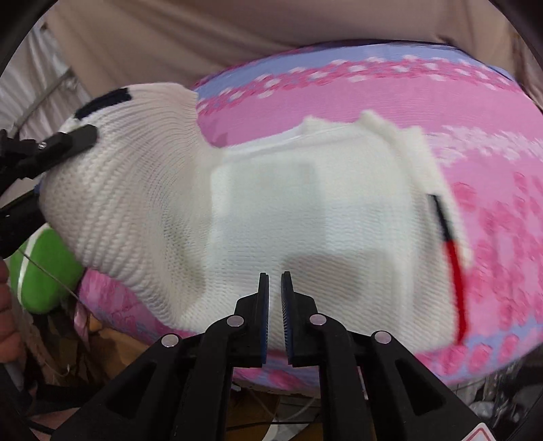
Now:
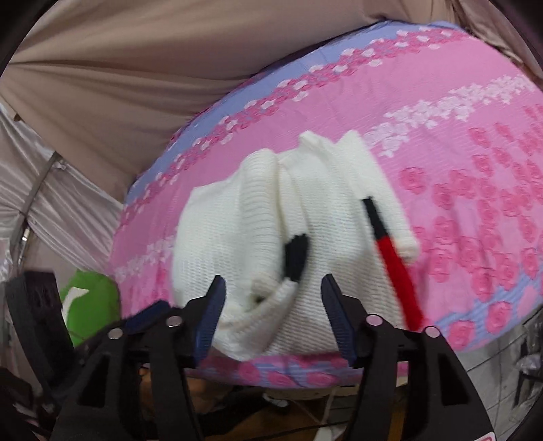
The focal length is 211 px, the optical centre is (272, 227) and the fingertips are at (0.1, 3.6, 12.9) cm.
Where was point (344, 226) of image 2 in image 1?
[409, 217]
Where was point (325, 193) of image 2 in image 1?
[389, 176]
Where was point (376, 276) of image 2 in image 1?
[438, 279]
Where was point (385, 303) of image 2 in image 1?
[441, 309]
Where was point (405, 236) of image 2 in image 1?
[465, 247]
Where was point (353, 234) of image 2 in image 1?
[416, 228]
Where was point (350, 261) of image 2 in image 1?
[412, 257]
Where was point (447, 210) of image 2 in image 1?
[489, 235]
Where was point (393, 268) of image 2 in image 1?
[457, 275]
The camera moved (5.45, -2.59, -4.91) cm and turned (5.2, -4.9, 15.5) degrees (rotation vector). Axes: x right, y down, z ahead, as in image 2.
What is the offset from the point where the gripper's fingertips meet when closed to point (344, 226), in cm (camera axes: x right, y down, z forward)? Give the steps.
In image 1: (409, 217)
Lens distortion: too large to triangulate
Depth by eye ≈ 19.1 cm
Right of the camera ≈ 6.8 cm
Down from the camera ≈ -0.1 cm
From the fingertips = (right, down, depth) - fingertips = (6.8, -0.1, 19.1) - (0.1, 3.6, 12.9) = (6.7, -3.7, 6.2) cm
Between the fingers? no
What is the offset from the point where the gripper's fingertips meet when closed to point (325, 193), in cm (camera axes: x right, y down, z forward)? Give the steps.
In image 1: (389, 176)
Lens distortion: too large to triangulate
Depth by eye ≈ 21.7 cm
Right of the camera ≈ 5.6 cm
Down from the camera ≈ -3.6 cm
From the fingertips = (right, down, depth) - fingertips = (5.6, -3.6, 21.7) - (0.1, 3.6, 12.9) = (5.5, -7.2, 8.8) cm
Between the fingers? no
